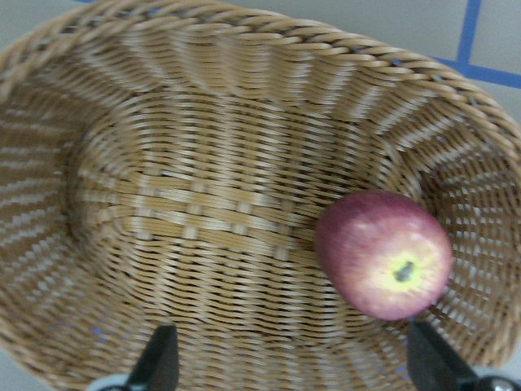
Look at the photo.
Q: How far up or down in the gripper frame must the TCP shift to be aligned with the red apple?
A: For the arm to point straight at the red apple, its up/down shift in the gripper's own frame is 2.0 cm up.
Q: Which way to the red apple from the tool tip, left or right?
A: The side of the gripper that the red apple is on is the right.
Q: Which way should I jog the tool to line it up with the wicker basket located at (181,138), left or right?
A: In this image, the wicker basket sits on the gripper's left.
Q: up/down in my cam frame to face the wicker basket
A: Per the wrist feed, pointing the jaws at the wicker basket needs a move up.
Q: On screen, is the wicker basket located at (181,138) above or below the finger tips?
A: In the frame, the wicker basket located at (181,138) is above the finger tips.
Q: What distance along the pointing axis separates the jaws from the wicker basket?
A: The fingertips would come level with the wicker basket after a forward move of 10.7 cm.
